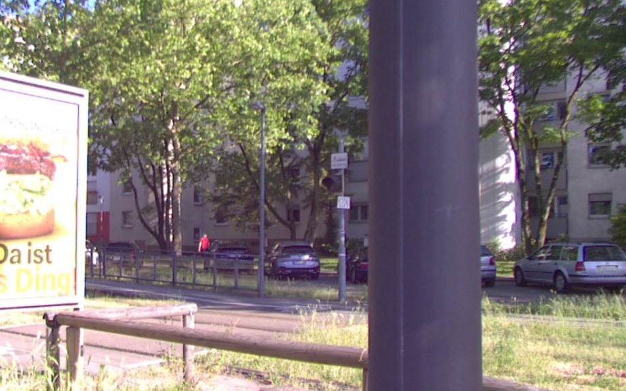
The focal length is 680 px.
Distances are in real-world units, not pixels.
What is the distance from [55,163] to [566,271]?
18223mm

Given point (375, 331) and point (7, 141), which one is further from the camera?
point (375, 331)

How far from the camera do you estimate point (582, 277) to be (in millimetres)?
20811

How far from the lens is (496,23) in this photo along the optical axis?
217cm

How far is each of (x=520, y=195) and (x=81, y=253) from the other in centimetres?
3854

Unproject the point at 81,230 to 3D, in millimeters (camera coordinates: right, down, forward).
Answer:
(-2077, 307, 5903)

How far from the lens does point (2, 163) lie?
524 cm

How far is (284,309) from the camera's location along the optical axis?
14.0 m

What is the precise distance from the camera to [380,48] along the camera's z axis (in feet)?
7.11

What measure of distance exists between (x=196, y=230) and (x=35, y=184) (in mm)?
47560

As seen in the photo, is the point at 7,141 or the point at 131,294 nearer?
the point at 7,141

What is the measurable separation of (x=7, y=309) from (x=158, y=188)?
45655 mm

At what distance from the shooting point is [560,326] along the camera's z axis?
1096 centimetres

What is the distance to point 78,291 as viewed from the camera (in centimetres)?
584

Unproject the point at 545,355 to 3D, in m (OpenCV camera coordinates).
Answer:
(2.45, 1.69, 7.98)

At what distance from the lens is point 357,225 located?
47677 millimetres

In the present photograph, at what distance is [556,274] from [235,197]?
25.6 meters

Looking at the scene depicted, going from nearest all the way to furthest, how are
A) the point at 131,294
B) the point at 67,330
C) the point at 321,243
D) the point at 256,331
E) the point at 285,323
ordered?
the point at 67,330 < the point at 256,331 < the point at 285,323 < the point at 131,294 < the point at 321,243

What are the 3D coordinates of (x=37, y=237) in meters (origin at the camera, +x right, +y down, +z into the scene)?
(-2.34, 0.34, 5.51)

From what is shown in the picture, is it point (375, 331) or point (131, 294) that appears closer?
point (375, 331)

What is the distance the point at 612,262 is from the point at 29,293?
61.4 ft

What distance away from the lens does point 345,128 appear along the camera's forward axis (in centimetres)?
3978

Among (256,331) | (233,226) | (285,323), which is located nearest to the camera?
(256,331)
